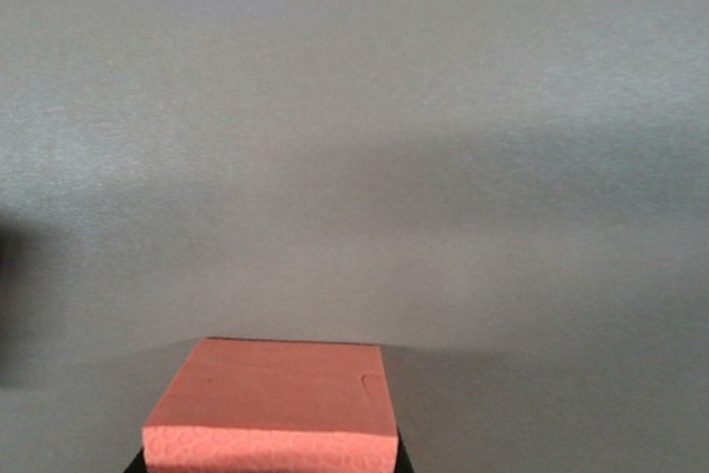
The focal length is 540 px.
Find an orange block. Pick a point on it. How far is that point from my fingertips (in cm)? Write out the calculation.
Where the fingertips would meet: pixel (277, 467), depth: about 16.4 cm
Orange block: pixel (271, 437), depth: about 12.2 cm
Forward = object depth - fingertip depth = 12.2 - 16.4 = -4.2 cm
Right of the fingertips: about 0.1 cm
Down from the fingertips: about -2.3 cm
Straight-line distance = sqrt(forward^2 + right^2 + down^2) = sqrt((-4.2)^2 + 0.1^2 + (-2.3)^2) = 4.8 cm
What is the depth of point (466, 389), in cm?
18.3
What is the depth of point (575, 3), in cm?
16.0
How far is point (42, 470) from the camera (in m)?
0.20
